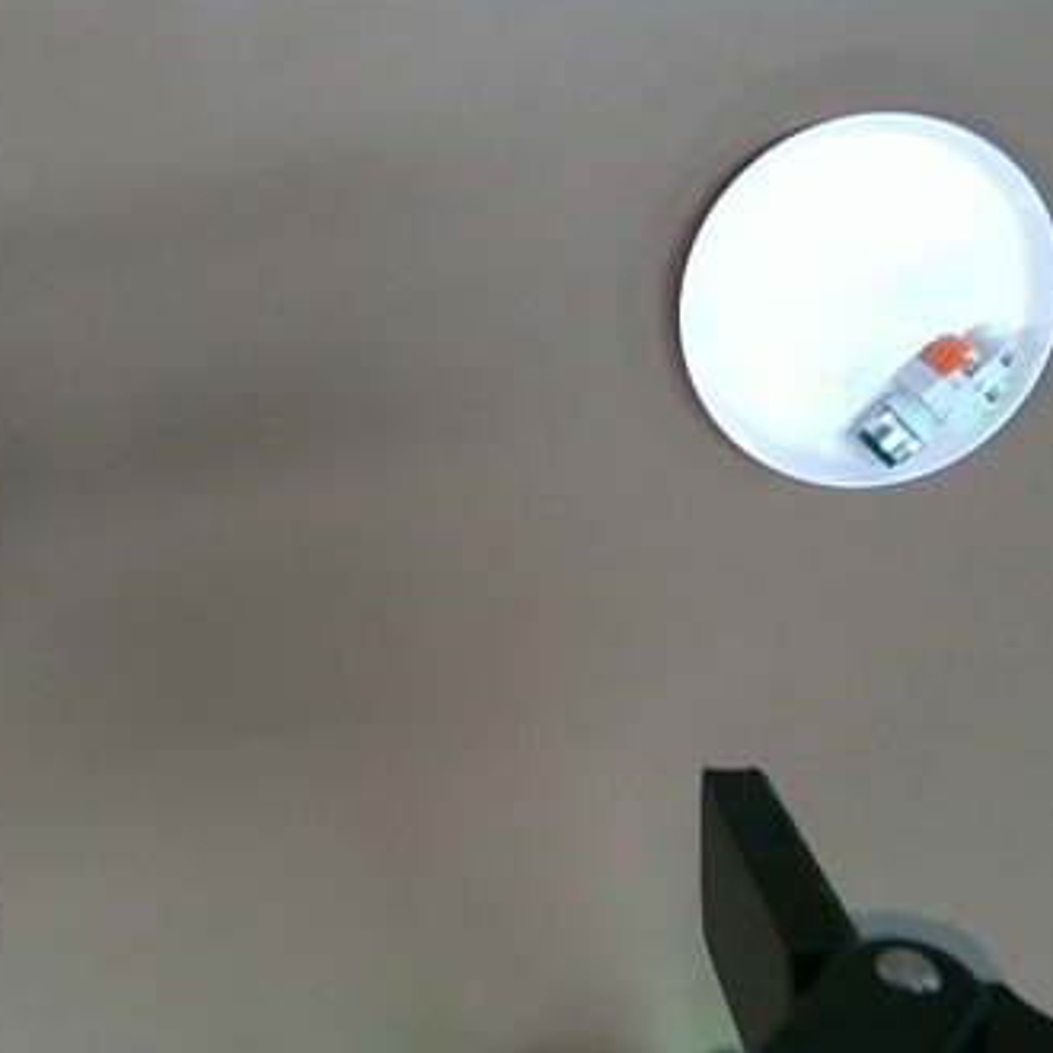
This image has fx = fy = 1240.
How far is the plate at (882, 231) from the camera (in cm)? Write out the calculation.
Physical size ≈ 18.2 cm
Edge pixels: (872, 116), (872, 486)
Size in the image = 486 - 116 = 370 px
Distance = focal length · physical size / size in the image = 1240 · 18.2 / 370 = 61.0 cm
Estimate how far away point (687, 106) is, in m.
0.59
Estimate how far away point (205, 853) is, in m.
0.69
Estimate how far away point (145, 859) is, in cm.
69.4
